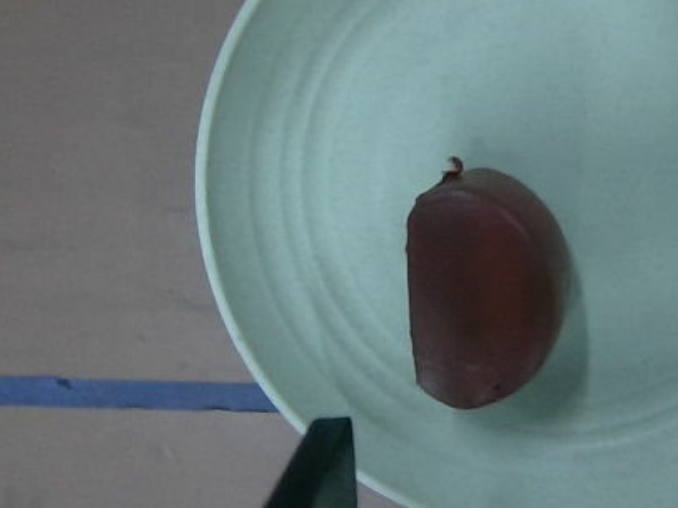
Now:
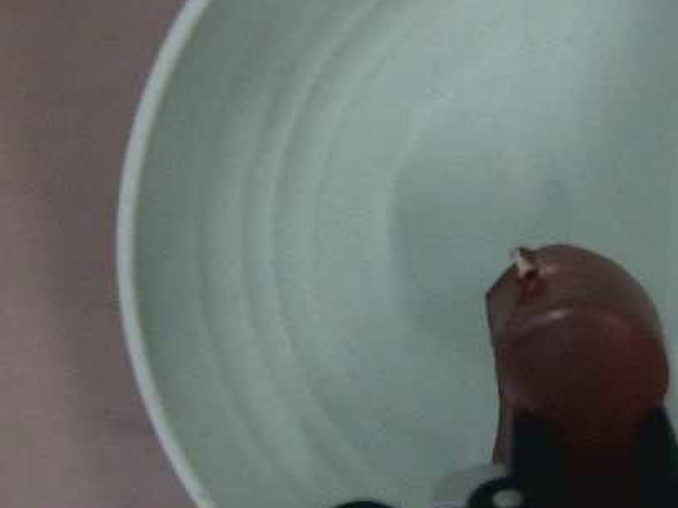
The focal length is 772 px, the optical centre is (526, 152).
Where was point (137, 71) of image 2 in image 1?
[215, 37]
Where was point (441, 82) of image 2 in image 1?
[428, 54]
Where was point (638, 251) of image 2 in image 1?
[568, 186]
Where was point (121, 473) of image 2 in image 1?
[177, 342]
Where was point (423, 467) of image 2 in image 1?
[402, 346]
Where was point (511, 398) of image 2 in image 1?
moved
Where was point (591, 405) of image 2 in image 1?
[512, 266]
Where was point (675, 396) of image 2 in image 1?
[594, 301]
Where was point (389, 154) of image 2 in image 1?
[389, 104]
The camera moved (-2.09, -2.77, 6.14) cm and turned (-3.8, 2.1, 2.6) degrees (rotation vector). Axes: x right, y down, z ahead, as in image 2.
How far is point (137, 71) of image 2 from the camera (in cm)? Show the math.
Same point in image 1: (215, 37)
Lens distortion: small
Corrected for the turn = (215, 37) rotated by (3.8, -2.1, -2.6) degrees = (171, -3)
Disparity in y = -3 − 71 = -74 px
Pixels from centre = -3 − 152 = -155 px
Depth = (focal length × move down − pixels from centre × move ahead) / disparity = (772 × (-2.77) − (-155) × 6.14) / (-74) = (-2138.44 − (-951.7)) / (-74) = -1186.74 / (-74) = 16.0 cm
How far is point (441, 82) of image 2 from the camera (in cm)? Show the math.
Same point in image 1: (428, 54)
Lens distortion: small
Corrected for the turn = (428, 54) rotated by (3.8, -2.1, -2.6) degrees = (392, 6)
Disparity in y = 6 − 82 = -76 px
Pixels from centre = 6 − 152 = -146 px
Depth = (focal length × move down − pixels from centre × move ahead) / disparity = (772 × (-2.77) − (-146) × 6.14) / (-76) = (-2138.44 − (-896.44)) / (-76) = -1242 / (-76) = 16.3 cm
